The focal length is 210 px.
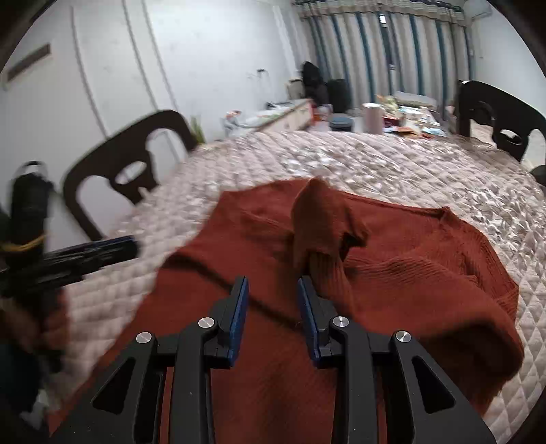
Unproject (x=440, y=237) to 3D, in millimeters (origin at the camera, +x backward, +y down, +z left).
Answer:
(-161, 9, -170)

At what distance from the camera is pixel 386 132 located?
1.104 m

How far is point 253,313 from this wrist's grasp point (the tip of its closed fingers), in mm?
45

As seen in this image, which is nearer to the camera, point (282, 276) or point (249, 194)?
point (282, 276)

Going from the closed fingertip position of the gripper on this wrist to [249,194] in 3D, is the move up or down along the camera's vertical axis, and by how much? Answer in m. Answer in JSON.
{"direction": "up", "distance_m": 0.084}

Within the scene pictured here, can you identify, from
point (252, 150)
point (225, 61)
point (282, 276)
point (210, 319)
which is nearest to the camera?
point (210, 319)

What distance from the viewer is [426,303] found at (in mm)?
109

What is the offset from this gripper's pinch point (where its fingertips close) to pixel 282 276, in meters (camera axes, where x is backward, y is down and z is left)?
(-0.050, 0.005, -0.008)

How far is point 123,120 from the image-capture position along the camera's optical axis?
1.027 m

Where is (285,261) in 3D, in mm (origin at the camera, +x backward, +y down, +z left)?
(-190, 30, -12)

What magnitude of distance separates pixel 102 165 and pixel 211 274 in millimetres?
438

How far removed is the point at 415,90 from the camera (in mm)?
2411

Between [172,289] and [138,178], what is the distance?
40.1 centimetres

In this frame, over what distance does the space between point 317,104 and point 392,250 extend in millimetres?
3535

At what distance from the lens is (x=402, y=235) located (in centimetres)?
18.0

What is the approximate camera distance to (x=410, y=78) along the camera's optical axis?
2328 mm

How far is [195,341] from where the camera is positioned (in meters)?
0.066

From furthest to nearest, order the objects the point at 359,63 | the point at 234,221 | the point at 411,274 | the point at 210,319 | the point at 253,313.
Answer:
the point at 359,63
the point at 234,221
the point at 253,313
the point at 411,274
the point at 210,319

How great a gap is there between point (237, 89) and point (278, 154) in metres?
2.010

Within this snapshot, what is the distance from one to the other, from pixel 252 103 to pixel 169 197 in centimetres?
220.2

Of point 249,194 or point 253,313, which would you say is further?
point 249,194

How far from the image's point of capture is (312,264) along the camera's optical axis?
0.466 feet

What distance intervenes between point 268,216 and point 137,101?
1544mm

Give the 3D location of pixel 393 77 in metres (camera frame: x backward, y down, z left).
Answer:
(-2.486, -2.661, -2.144)

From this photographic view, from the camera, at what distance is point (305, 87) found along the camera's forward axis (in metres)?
2.907

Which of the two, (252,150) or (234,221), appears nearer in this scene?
(234,221)

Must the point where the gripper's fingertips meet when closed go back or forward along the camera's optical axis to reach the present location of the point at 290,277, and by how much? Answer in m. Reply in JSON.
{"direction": "forward", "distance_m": 0.047}
